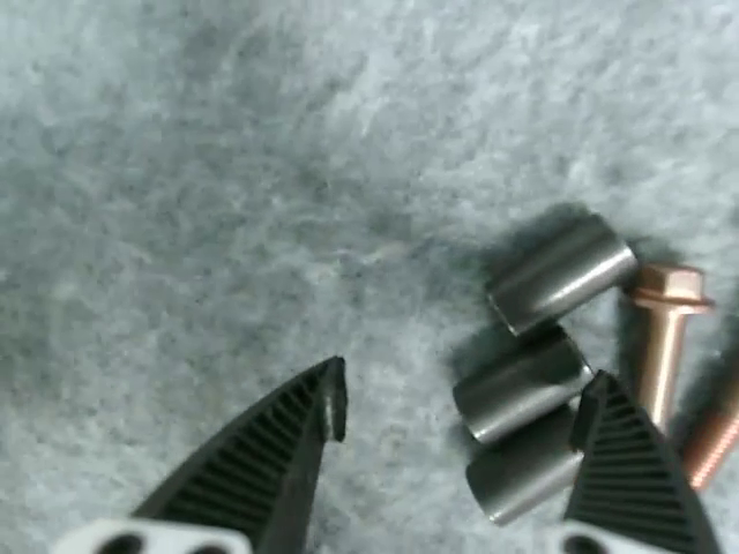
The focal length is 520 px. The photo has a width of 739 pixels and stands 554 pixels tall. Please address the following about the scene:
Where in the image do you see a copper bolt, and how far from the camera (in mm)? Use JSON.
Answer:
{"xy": [666, 335], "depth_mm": 128}

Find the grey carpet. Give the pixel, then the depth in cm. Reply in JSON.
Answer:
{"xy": [232, 173], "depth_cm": 15.9}

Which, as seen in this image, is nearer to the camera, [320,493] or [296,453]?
[296,453]

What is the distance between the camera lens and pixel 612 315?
0.14 m

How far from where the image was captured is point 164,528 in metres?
0.07

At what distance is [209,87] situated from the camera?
0.16 meters

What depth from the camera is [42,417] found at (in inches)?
7.31

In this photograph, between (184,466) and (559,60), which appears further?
(559,60)

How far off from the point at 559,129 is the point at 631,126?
1.7 cm

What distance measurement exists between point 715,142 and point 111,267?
17.9cm

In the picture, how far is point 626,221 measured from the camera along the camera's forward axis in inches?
5.35

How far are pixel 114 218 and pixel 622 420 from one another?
0.16 m

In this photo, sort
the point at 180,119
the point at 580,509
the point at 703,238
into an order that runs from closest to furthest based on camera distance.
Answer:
the point at 580,509 < the point at 703,238 < the point at 180,119

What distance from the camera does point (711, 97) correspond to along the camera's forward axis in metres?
0.13

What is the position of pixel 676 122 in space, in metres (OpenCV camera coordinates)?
(0.074, -0.039, 0.131)

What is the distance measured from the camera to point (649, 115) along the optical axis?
13.2 centimetres

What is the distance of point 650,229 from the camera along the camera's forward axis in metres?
0.14

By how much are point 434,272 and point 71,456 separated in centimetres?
14.5

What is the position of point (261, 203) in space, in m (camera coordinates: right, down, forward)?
(-0.037, -0.022, 0.158)
